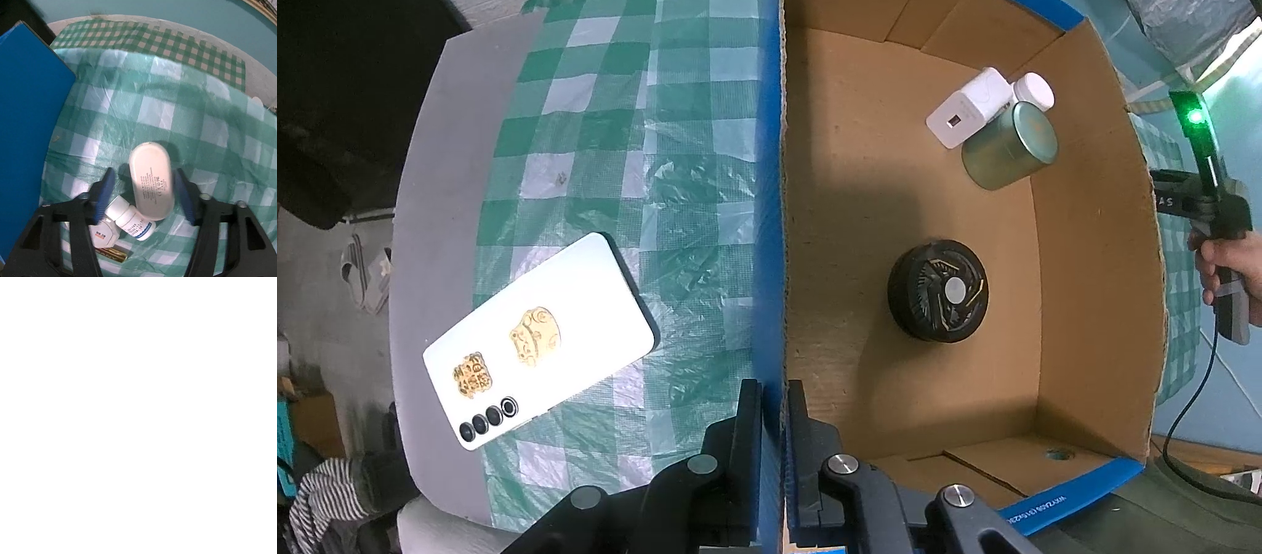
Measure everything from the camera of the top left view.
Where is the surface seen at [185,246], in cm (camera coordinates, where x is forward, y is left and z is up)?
(11.8, -5.9, -14.0)

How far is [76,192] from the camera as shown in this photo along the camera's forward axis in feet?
0.445

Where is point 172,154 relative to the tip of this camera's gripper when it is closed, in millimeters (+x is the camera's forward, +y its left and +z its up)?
(1, -28, 19)

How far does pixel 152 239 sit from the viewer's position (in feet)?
0.406

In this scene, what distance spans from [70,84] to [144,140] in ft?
0.380

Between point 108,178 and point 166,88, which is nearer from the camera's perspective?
point 108,178

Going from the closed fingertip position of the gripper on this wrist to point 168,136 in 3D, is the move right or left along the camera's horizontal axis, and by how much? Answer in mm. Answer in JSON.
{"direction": "right", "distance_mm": 24}

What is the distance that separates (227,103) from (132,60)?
0.125m

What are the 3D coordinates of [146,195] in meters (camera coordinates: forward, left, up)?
(0.104, -0.006, -0.048)

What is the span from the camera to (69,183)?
0.137 meters

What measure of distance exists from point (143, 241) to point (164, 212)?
67 millimetres

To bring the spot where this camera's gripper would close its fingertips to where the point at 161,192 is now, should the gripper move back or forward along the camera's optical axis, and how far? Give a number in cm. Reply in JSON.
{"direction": "back", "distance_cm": 2.7}

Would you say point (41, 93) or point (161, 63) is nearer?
point (41, 93)

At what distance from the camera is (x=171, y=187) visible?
0.104 meters

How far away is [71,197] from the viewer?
0.136 metres

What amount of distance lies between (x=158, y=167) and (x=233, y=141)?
9.7 centimetres

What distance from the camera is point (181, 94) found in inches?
5.20

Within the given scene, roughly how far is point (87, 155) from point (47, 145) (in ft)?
0.203

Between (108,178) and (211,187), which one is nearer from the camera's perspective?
(108,178)

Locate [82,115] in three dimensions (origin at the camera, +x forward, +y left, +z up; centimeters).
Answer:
(14.1, 6.5, 2.6)

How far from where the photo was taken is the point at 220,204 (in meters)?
0.065

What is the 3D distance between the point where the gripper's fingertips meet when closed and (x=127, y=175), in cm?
1.8

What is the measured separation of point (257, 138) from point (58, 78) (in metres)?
0.252

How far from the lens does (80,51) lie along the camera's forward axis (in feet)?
0.484

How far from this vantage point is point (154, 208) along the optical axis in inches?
4.05
